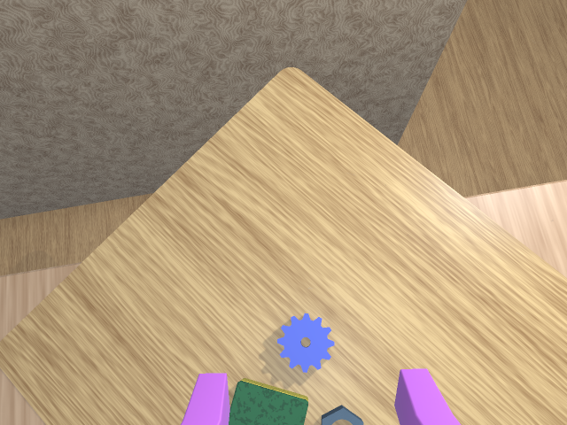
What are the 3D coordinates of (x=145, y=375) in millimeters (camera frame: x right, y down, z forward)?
(-117, 139, 373)

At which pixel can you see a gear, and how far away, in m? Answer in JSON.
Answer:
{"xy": [309, 351], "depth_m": 0.356}

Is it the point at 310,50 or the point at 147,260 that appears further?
the point at 310,50

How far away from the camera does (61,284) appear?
0.398 metres

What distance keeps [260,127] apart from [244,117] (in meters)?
0.020

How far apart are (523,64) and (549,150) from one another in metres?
0.266

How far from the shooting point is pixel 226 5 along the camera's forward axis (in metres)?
0.584

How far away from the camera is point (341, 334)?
1.227 ft

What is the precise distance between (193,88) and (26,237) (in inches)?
29.08

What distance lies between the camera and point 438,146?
1189mm

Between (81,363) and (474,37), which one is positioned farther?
(474,37)

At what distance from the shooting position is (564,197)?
1.303 ft

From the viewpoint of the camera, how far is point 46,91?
69.6 cm

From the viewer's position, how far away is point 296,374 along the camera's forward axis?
36.7 centimetres

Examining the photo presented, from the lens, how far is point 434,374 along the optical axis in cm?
36.2

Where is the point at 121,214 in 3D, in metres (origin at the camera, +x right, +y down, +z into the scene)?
(-0.436, 0.006, 1.182)

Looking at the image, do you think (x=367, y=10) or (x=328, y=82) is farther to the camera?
(x=328, y=82)

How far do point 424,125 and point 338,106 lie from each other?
85.6cm
